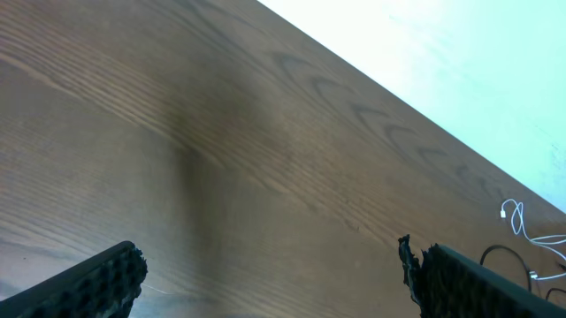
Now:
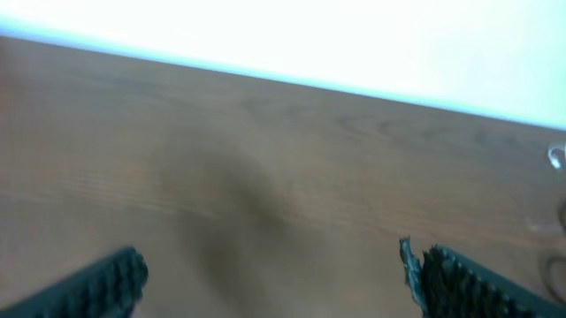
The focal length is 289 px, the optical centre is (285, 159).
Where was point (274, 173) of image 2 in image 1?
[280, 141]
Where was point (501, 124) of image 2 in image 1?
[483, 164]
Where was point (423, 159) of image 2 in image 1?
[407, 172]
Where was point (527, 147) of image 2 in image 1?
[492, 191]
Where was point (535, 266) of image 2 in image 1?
hidden
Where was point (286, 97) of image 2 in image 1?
[317, 68]
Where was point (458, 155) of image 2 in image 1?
[436, 179]
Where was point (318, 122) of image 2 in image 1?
[336, 105]
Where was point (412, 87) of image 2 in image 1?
[429, 102]
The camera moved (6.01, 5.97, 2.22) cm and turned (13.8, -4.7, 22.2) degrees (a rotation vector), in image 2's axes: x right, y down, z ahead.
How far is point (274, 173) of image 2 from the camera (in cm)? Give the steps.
In image 1: (280, 141)
Lens distortion: small
With the camera's turn undone = (280, 141) rotated by (-13.8, 4.7, -22.2) degrees = (310, 208)
Disparity in x = 310 − 274 = 36 px
Pixels from centre = 310 − 285 = 25 px
Depth = (focal length × move right − pixels from centre × move ahead) / disparity = (289 × 6.01 − 25 × 2.22) / 36 = (1736.89 − 55.5) / 36 = 1681.39 / 36 = 46.7 cm
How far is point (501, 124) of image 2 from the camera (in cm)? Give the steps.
In image 1: (483, 164)
Lens distortion: small
With the camera's turn undone = (483, 164) rotated by (-13.8, 4.7, -22.2) degrees = (519, 150)
Disparity in y = 150 − 124 = 26 px
Pixels from centre = 150 − 159 = -9 px
Depth = (focal length × move down − pixels from centre × move ahead) / disparity = (289 × 5.97 − (-9) × 2.22) / 26 = (1725.33 − (-19.98)) / 26 = 1745.31 / 26 = 67.1 cm
